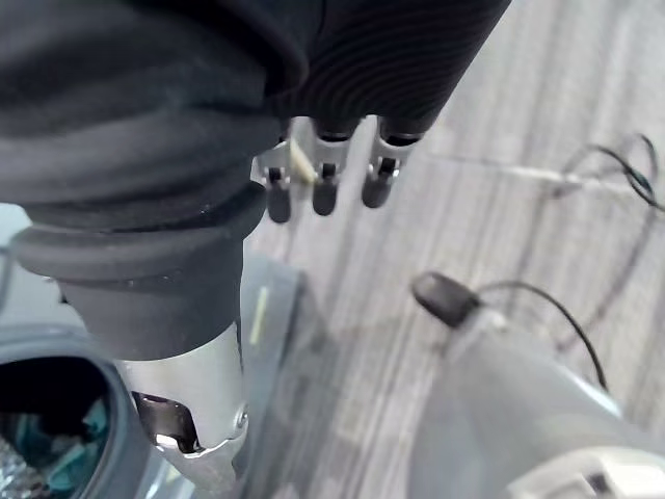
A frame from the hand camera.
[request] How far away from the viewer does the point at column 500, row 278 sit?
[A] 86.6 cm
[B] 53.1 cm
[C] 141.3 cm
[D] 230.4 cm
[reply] [B]
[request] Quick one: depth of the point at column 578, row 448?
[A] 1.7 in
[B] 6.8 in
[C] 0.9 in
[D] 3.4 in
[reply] [B]
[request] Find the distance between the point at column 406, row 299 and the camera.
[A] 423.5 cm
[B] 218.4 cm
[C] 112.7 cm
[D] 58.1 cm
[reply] [D]
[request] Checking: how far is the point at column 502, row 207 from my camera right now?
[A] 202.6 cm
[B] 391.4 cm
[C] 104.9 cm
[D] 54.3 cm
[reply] [D]
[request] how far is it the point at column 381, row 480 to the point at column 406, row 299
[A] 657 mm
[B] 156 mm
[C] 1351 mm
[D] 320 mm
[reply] [D]
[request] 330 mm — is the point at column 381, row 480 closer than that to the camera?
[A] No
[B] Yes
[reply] [A]
